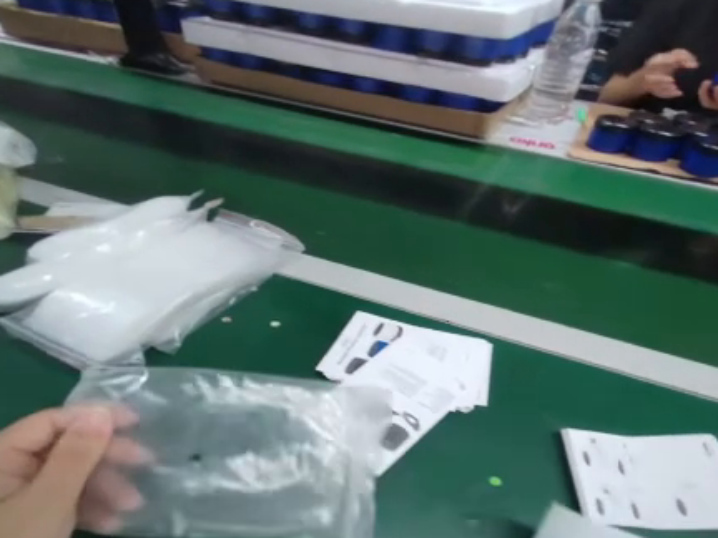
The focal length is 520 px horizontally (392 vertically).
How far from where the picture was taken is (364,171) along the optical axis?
99.9cm

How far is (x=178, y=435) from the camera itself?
0.798ft

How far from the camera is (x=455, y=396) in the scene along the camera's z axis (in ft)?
1.13

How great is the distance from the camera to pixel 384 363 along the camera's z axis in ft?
1.21

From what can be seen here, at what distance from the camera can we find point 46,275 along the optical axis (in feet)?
1.26

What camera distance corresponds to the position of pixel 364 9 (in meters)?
0.67

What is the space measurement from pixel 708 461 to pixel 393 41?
2.406 feet

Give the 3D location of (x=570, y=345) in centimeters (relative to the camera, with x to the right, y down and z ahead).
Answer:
(17.0, 8.1, 39.8)

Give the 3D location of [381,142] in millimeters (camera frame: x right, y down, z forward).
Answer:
(36, -239, 765)

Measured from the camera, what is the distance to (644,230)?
3.477 ft

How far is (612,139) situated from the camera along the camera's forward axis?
0.72m

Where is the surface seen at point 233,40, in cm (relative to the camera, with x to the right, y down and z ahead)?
(-18.5, -45.2, 82.9)

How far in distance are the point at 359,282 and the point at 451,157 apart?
372 mm

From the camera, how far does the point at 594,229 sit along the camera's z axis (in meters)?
1.04
